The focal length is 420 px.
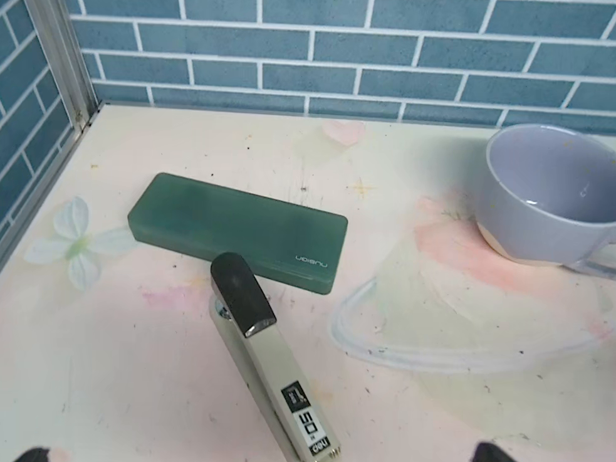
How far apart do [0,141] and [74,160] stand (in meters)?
0.077

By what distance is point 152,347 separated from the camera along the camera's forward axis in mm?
326

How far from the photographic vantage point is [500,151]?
1.321 ft

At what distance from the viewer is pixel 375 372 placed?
0.331 m

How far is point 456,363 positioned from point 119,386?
0.255m

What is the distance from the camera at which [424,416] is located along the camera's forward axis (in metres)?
0.313

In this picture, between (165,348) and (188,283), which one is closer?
(165,348)

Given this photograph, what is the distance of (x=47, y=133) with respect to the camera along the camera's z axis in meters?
0.500

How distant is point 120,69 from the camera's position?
524 millimetres

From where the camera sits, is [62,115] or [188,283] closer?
[188,283]

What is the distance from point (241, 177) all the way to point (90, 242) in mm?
166

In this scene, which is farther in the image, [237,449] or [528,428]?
[528,428]

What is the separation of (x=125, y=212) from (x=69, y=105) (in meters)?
0.226

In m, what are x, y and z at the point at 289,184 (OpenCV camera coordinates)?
(-0.023, -0.046, 0.453)

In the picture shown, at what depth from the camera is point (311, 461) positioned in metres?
0.260

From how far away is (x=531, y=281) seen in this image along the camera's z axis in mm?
397

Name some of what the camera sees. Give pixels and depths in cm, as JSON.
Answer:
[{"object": "grey stapler", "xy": [273, 375], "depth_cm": 27.7}, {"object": "green case", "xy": [237, 226], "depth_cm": 37.7}]

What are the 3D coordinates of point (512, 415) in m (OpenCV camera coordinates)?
(0.141, 0.121, 0.321)
